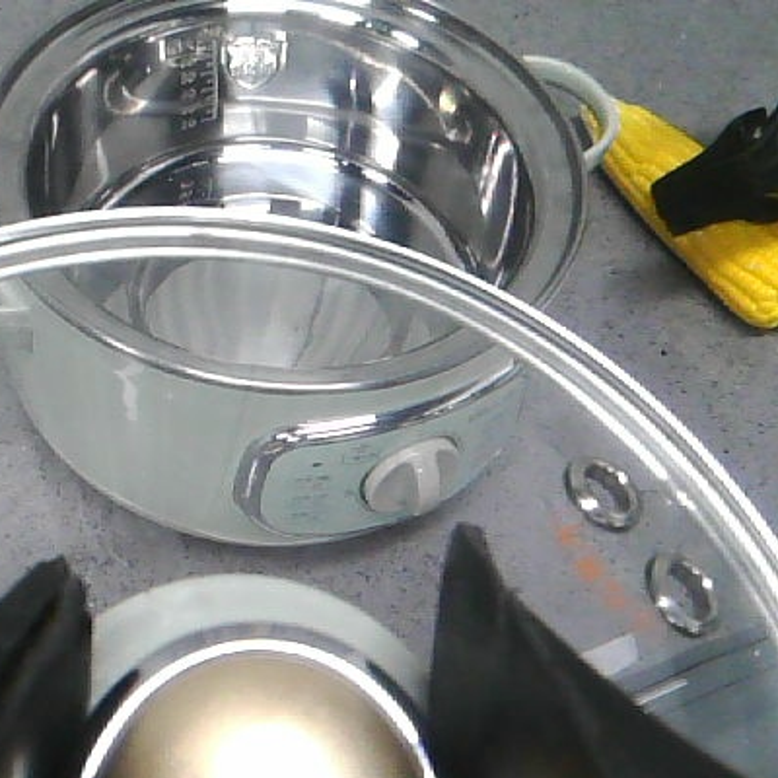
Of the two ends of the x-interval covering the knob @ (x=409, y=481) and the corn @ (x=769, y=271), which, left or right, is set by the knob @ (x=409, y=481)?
Left.

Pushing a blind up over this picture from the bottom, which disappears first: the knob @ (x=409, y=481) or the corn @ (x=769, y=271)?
The knob.

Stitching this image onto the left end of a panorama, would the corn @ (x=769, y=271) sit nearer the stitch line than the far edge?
Yes.

